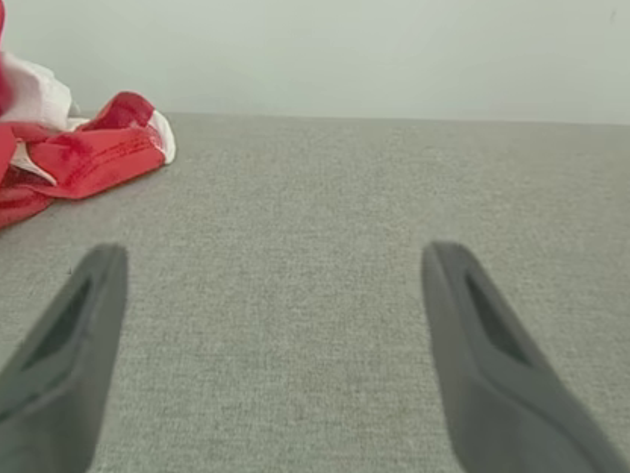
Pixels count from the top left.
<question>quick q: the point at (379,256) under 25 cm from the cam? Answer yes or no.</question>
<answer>No</answer>
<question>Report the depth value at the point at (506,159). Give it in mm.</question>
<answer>Roughly 418 mm</answer>
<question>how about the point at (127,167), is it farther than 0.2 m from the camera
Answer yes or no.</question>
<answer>Yes</answer>
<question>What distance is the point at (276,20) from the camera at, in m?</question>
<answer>Roughly 0.621 m</answer>
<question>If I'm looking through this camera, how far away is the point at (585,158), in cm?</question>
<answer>Roughly 42.0 cm</answer>
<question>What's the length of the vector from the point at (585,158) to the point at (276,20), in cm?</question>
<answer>Roughly 30.7 cm</answer>
